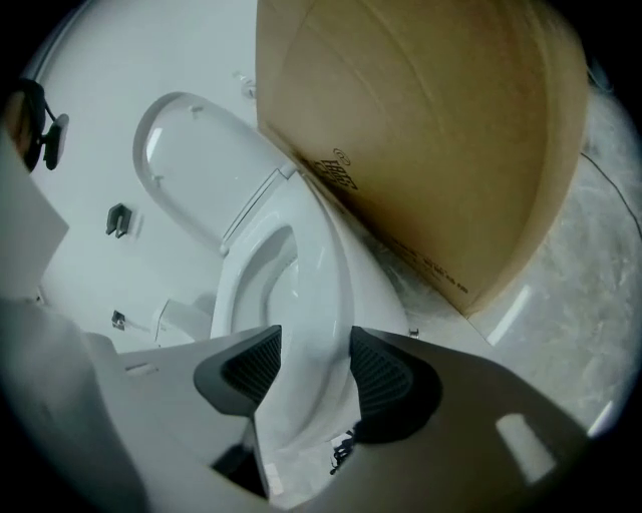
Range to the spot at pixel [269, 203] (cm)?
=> 38.8cm
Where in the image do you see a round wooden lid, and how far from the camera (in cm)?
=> I don't see a round wooden lid.
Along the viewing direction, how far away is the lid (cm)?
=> 34.8cm
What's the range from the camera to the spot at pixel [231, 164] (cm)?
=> 36.9cm
